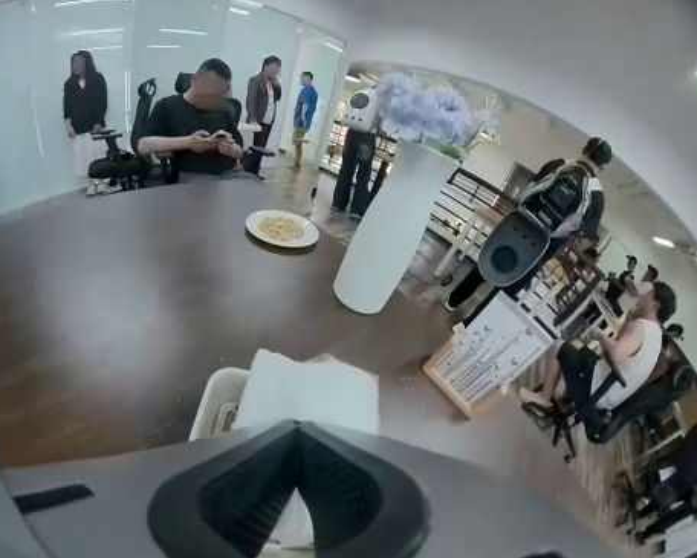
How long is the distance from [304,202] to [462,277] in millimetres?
2112

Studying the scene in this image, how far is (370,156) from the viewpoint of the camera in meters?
2.466

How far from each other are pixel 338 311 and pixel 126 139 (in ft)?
11.527

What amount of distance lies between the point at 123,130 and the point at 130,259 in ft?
10.825

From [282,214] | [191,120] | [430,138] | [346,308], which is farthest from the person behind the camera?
[191,120]

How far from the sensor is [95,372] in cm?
14.1

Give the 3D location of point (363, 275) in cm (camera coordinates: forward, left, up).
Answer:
(33.7, -2.1, 0.5)

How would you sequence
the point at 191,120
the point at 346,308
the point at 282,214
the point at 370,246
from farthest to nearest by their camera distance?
1. the point at 191,120
2. the point at 282,214
3. the point at 346,308
4. the point at 370,246

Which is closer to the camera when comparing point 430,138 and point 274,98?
point 430,138

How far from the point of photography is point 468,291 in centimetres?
195.9

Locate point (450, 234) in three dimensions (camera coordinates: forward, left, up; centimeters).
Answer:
(363.0, -160.2, 71.0)

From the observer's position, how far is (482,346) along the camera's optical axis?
281 mm

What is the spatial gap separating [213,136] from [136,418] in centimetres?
130.6

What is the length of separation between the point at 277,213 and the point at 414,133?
0.383 meters

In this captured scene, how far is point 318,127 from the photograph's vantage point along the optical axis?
399.6 centimetres

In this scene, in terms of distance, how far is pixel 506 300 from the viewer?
0.269 meters

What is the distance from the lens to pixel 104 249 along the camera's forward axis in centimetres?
26.6

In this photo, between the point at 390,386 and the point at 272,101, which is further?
the point at 272,101

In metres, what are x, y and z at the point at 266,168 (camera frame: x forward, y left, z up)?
(3.568, 1.290, 1.871)

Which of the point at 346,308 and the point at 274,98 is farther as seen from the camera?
the point at 274,98

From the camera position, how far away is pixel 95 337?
0.545 ft

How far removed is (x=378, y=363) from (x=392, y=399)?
0.053 m

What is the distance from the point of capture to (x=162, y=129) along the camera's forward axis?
903mm
